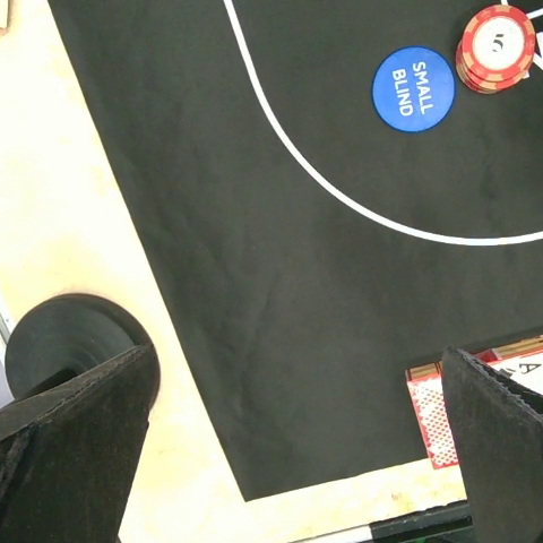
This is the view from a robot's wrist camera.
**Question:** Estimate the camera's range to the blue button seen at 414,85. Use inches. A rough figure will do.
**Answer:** About 11 inches.

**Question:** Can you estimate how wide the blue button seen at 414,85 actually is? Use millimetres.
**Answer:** About 49 millimetres.

